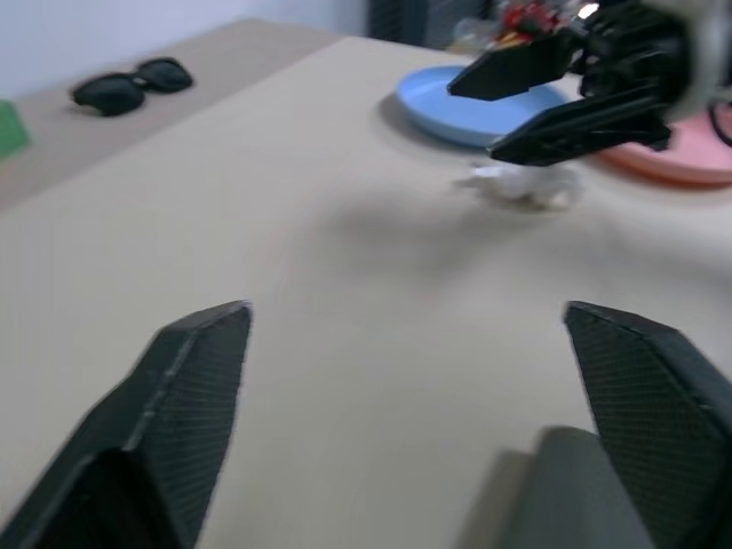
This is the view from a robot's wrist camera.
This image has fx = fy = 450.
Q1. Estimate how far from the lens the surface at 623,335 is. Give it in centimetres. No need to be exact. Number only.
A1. 8

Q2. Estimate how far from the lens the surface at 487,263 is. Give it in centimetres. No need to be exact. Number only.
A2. 32

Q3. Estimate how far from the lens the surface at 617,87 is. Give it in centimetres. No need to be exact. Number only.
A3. 21

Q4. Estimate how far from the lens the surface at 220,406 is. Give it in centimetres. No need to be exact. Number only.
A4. 8

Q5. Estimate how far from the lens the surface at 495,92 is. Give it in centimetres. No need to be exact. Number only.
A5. 28

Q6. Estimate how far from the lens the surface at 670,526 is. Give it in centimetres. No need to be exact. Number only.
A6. 7

